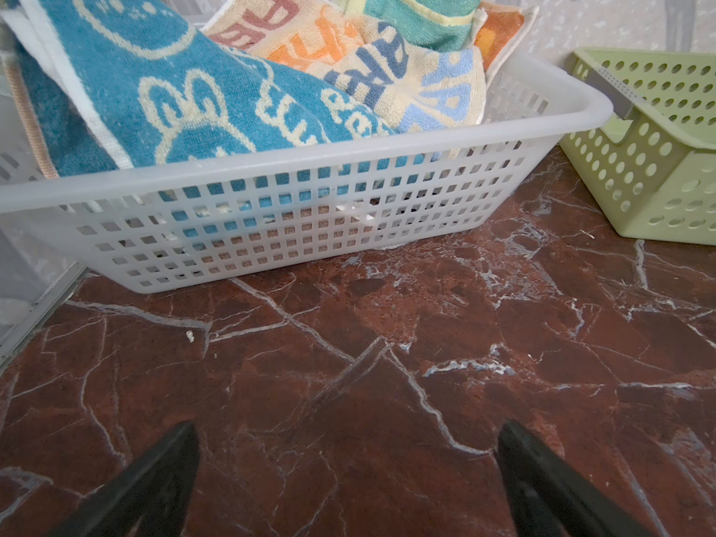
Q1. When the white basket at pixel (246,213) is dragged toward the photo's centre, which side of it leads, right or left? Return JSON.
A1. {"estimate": "right"}

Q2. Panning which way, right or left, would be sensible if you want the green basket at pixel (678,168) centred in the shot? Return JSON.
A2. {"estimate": "right"}

